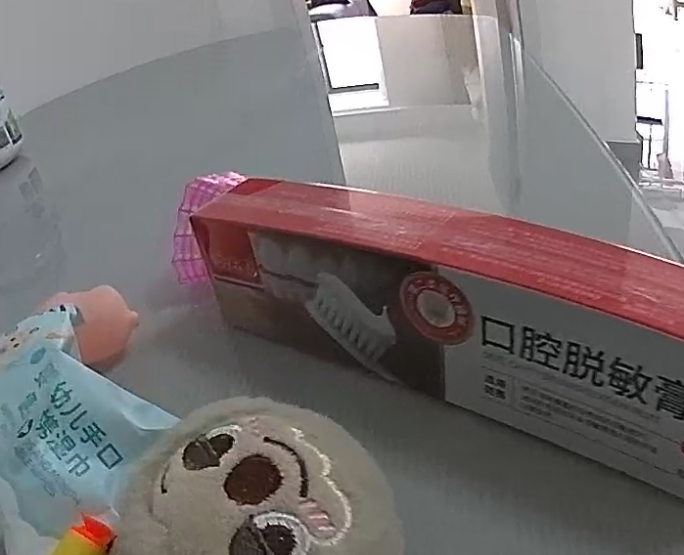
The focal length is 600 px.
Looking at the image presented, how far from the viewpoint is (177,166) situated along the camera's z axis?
465 mm

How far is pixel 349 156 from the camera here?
40.8 centimetres

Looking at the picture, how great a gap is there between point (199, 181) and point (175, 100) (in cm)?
46.6

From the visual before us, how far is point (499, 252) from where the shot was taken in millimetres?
168

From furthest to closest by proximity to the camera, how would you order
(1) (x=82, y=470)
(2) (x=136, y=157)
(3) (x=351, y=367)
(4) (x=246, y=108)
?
1. (4) (x=246, y=108)
2. (2) (x=136, y=157)
3. (3) (x=351, y=367)
4. (1) (x=82, y=470)

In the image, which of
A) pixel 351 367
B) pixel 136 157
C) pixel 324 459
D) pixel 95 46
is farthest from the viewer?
pixel 95 46

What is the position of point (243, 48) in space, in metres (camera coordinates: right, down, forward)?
(-0.149, -0.390, 0.945)

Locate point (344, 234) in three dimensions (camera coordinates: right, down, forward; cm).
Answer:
(0.1, -1.4, 19.0)

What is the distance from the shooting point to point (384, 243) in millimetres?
182

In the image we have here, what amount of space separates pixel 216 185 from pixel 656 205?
197.0cm

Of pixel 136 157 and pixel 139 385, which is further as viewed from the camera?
pixel 136 157

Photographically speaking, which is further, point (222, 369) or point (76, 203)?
point (76, 203)

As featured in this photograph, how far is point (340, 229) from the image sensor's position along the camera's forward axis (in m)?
0.195

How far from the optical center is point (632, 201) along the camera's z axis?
307 millimetres

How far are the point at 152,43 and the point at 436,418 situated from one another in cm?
171.1

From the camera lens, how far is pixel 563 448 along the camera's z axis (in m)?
0.170

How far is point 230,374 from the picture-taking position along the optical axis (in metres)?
0.228

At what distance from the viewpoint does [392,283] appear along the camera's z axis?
0.601 ft

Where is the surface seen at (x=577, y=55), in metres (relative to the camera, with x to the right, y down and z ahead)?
(0.877, -0.885, 2.045)

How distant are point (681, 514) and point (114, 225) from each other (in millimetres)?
363

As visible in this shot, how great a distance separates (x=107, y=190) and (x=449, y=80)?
0.323 metres

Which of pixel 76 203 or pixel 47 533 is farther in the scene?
pixel 76 203

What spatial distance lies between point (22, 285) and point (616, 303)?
0.338 m
